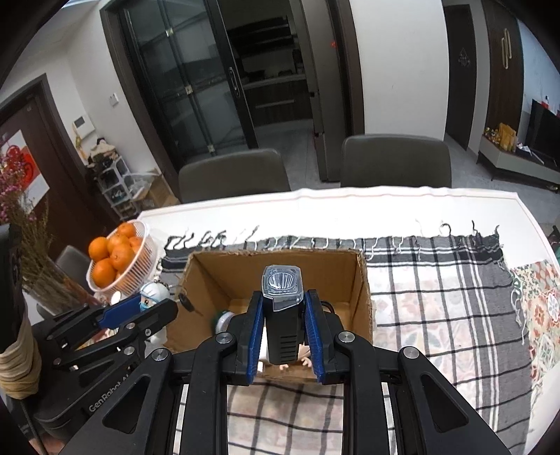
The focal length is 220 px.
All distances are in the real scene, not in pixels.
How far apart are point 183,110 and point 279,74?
7.078 ft

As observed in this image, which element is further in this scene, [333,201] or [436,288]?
[333,201]

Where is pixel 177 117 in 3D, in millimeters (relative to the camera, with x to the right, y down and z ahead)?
(-782, -917, 1265)

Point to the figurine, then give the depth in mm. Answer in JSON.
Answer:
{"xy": [151, 294], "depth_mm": 146}

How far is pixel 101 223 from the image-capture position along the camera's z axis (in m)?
1.42

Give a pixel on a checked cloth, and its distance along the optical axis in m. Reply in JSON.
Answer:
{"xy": [438, 287], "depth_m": 0.322}

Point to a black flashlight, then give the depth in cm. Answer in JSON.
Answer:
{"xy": [282, 312], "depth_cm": 11.2}

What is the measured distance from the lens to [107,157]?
1209 millimetres

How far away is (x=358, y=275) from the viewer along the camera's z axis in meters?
0.25

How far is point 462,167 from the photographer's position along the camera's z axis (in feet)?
5.36

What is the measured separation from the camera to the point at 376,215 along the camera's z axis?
473 millimetres

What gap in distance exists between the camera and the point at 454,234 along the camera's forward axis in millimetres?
385

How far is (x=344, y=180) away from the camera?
586 millimetres

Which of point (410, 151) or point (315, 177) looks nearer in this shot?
point (410, 151)

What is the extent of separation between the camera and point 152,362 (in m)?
0.06

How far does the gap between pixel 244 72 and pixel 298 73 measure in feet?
2.75

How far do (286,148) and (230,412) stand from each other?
2498mm

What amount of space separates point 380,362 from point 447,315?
34.2cm

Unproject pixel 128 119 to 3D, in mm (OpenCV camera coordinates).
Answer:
(-1179, -926, 1136)

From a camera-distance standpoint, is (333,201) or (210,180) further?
(210,180)
